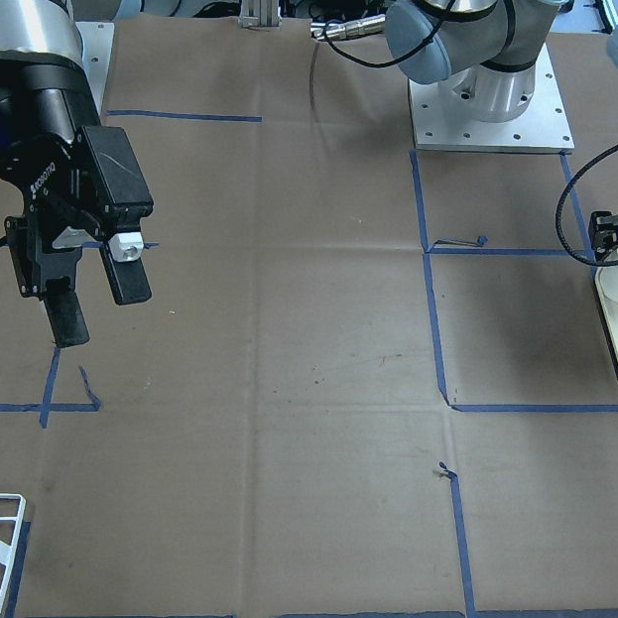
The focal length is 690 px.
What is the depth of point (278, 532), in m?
0.78
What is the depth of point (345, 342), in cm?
90.5
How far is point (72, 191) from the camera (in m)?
0.43
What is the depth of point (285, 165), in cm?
104.3
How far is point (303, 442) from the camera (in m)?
0.84
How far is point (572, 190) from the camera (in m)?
1.04
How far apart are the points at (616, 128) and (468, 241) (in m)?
0.36
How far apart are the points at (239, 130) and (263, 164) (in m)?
0.08
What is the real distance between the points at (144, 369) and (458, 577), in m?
0.45
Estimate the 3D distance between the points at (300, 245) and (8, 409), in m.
0.43
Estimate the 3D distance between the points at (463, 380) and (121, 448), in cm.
43.2
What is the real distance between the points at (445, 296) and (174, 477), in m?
0.43
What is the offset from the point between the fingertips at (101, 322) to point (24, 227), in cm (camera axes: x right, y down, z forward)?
-7.0, -6.7, 4.8
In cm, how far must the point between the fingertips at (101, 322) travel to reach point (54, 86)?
15.3
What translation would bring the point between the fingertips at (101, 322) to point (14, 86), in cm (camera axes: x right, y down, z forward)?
-5.0, -14.8, -1.4
